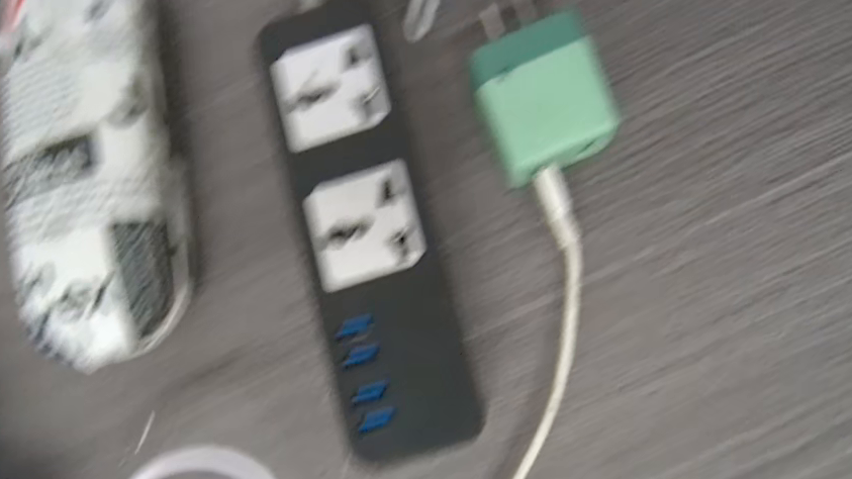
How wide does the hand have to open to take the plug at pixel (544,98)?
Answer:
I'd estimate 45 mm.
